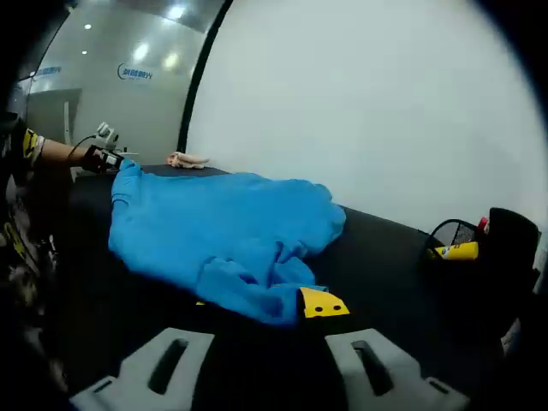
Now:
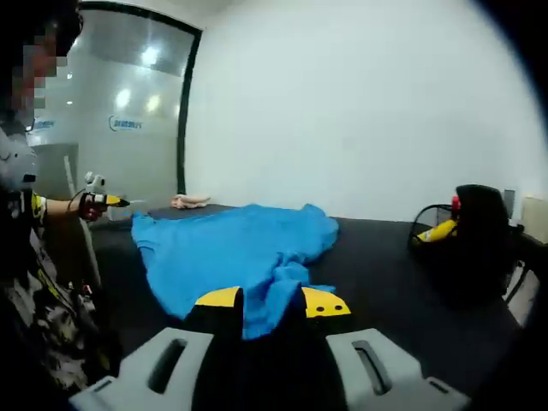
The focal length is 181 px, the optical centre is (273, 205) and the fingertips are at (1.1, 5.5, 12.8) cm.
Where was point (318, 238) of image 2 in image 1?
[323, 226]
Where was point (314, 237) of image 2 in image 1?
[319, 225]
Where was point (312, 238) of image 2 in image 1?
[316, 226]
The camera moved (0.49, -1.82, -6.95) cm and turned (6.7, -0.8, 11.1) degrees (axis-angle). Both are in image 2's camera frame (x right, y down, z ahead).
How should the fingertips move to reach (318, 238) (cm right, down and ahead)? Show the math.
In image 1: (323, 226)
Lens distortion: too large to triangulate
Depth ~ 36.9 cm
Right of the camera ~ 9.7 cm
Down from the camera ~ 7.0 cm
From the fingertips = (right, down, depth) - fingertips = (9.7, 7.0, 36.9) - (1.1, 5.5, 12.8) = (8.6, 1.5, 24.1) cm
Between the fingers? no
